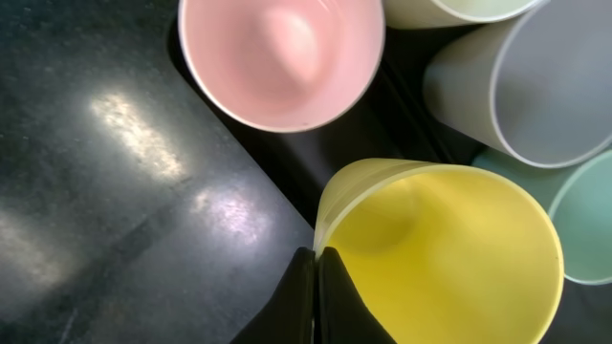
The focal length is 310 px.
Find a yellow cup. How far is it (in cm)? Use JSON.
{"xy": [441, 234], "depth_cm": 14.6}
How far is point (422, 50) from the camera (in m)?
0.206
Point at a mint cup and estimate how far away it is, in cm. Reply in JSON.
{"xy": [585, 234], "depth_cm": 17.7}
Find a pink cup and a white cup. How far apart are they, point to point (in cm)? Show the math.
Pink cup: pixel (283, 53), depth ~ 19.9 cm
White cup: pixel (517, 85), depth ~ 16.7 cm
Gap across the image ~ 13.2 cm
Depth gap = 19.9 - 16.7 = 3.2 cm
Total distance = sqrt(gap across the image**2 + depth gap**2) = sqrt(13.2**2 + 3.2**2) = 13.6 cm
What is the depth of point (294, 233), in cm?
23.3
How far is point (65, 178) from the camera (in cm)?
20.3
